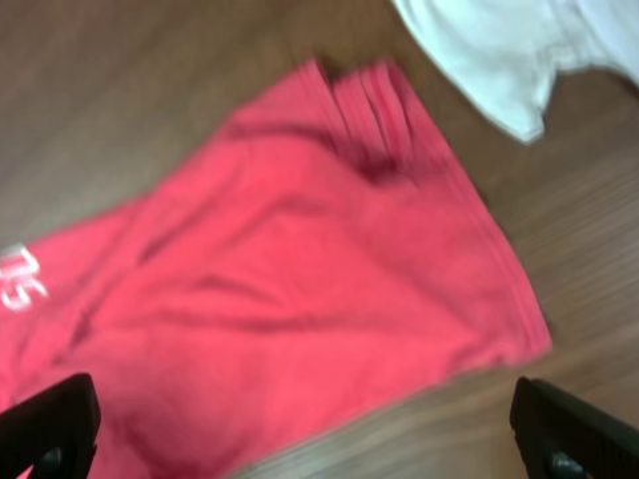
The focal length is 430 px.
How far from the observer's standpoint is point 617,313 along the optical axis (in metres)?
0.32

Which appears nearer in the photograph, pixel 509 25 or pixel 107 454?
pixel 509 25

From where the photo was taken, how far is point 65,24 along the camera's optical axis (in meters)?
0.36

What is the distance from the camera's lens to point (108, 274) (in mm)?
402

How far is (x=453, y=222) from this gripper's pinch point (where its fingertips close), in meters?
0.26

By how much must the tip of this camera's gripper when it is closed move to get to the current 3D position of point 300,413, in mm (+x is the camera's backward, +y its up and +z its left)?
(-295, -123, 16)

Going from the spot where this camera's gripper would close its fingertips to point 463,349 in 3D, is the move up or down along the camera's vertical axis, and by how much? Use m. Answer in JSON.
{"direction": "down", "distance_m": 0.053}

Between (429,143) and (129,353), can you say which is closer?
(429,143)

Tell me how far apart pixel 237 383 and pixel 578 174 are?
0.33 meters

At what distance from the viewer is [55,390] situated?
0.08m

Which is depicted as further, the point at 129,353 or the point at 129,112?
the point at 129,353

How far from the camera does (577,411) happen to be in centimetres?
7.5

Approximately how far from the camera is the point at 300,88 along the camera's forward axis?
0.33m

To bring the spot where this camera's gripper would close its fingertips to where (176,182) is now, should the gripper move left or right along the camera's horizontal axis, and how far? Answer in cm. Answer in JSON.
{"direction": "left", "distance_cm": 12.1}

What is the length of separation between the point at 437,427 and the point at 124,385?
30.1 cm

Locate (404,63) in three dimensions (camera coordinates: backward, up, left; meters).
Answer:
(-0.311, 0.127, -0.061)

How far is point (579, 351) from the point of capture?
328 mm

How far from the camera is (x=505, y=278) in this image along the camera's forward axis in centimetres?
32.8

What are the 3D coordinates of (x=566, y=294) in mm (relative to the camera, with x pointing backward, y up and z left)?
(-322, -41, -184)

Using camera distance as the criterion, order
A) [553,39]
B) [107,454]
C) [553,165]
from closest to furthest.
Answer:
[553,39] < [553,165] < [107,454]

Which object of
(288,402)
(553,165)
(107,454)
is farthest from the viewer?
(107,454)

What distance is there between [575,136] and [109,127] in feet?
1.21

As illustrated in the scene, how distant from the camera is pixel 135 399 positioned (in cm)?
42.7

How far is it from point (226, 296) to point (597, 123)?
312mm

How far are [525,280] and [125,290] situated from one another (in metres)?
0.34

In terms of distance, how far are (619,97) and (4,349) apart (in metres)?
0.60

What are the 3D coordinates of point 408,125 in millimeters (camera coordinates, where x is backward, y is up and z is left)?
(-320, 84, -65)
